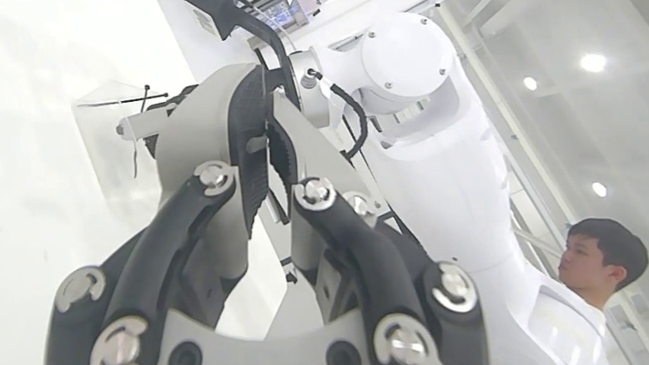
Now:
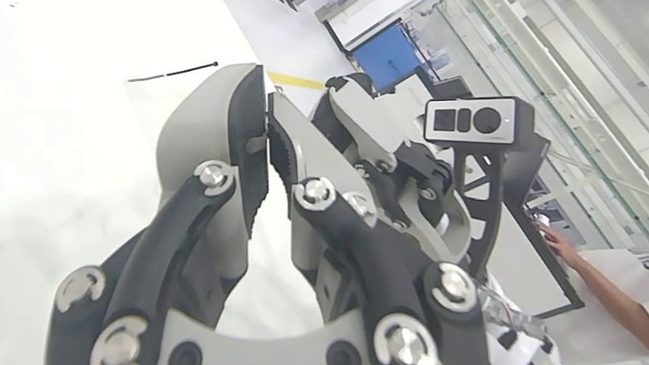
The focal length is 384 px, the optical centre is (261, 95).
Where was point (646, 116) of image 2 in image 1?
[518, 166]
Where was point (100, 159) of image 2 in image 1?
[48, 171]
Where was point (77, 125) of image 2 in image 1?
[28, 135]
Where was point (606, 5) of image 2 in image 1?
[492, 67]
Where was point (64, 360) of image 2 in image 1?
on the gripper
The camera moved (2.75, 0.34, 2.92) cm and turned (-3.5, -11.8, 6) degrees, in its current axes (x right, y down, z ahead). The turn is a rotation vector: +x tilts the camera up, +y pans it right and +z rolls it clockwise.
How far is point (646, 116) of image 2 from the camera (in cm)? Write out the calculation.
Same point in image 1: (518, 166)
Lens distortion: too large to triangulate
Estimated depth ≈ 370.1 cm
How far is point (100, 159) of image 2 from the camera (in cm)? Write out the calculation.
Same point in image 1: (48, 171)
Lens distortion: small
With the camera's turn undone = (48, 171) rotated by (3.5, 11.8, -6) degrees = (150, 157)
Shift in x = 150 − 100 = 50 px
Pixels from centre = 150 − 261 = -111 px
Depth = (focal length × move right − pixels from centre × move ahead) ÷ shift = (384 × 2.75 − (-111) × 2.92) ÷ 50 = (1056 − (-324.12)) ÷ 50 = 1380.12 ÷ 50 = 27.6 cm
